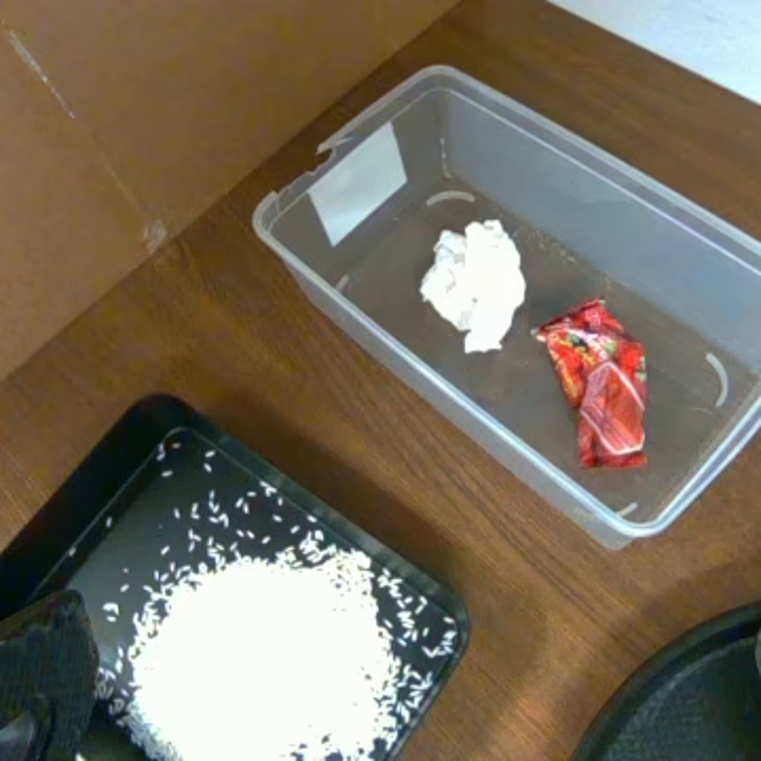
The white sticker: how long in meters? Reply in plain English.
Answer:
It measures roughly 0.078 meters.
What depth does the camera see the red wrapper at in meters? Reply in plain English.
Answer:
The depth is 0.449 meters.
